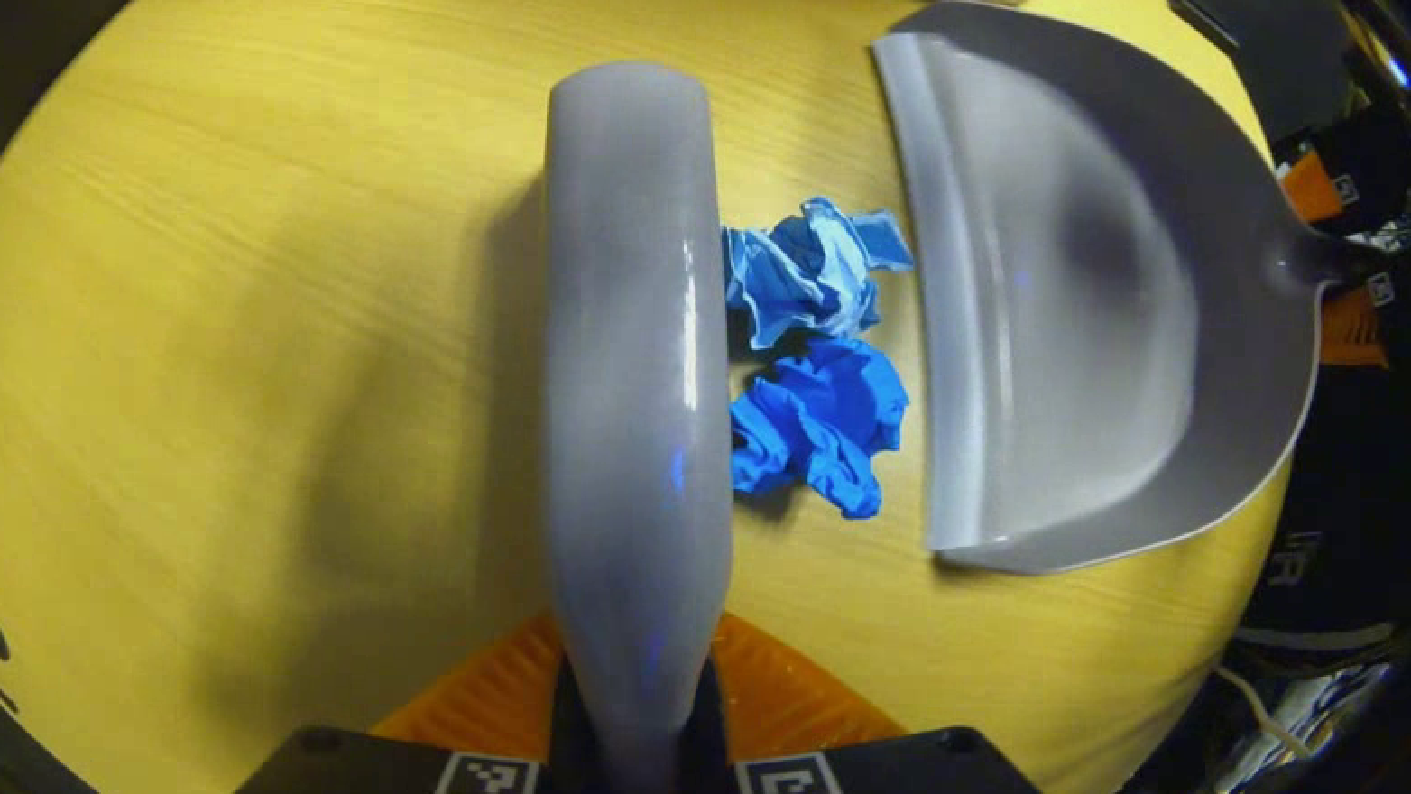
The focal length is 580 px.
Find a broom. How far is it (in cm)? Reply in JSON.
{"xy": [634, 379], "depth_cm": 10.5}
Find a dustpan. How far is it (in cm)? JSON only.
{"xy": [1092, 291], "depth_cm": 16.9}
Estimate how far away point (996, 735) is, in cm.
14.5
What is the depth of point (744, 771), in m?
0.066
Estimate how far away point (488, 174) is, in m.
0.161
